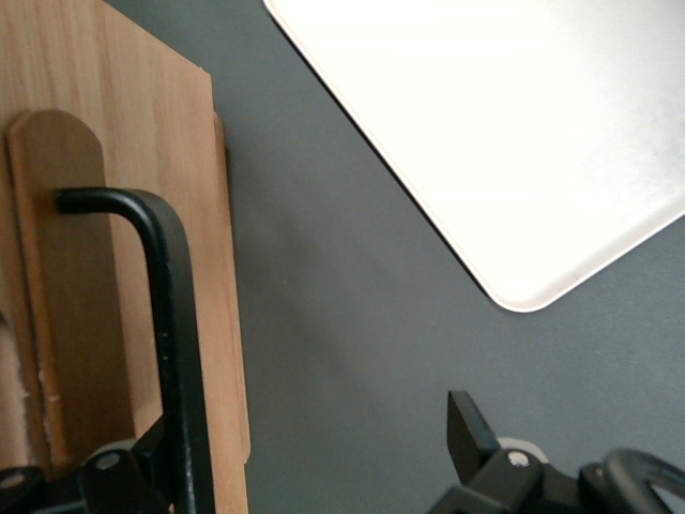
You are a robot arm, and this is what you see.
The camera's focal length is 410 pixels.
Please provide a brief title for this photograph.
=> Gripper Above a Grey Surface
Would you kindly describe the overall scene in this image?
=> A plain grey surface fills the background, with a pale, round-cornered panel or tray at the upper right. At the left is a light wooden object bearing a curved black bar and a brown strip with a rounded end. Black mechanical gripper parts are visible along the bottom edge.
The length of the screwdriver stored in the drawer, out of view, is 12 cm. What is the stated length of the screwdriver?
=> 12 cm
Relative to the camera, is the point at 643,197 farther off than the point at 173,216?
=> yes
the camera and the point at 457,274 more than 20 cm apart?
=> yes
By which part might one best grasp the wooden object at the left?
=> By its black bar
